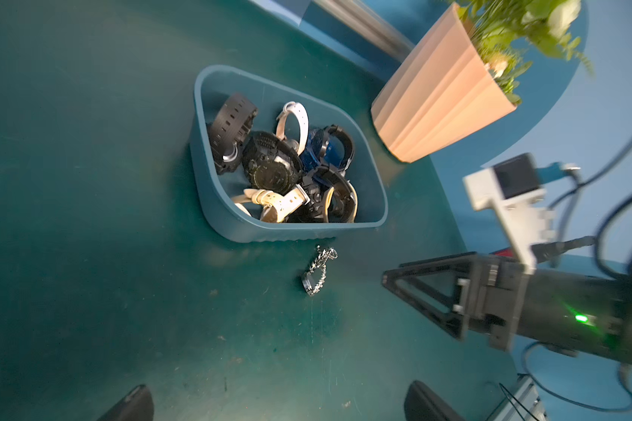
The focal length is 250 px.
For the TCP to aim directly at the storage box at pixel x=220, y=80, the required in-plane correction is 2.3 inches left and 4.1 inches up.
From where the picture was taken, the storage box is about 9.5 inches away.
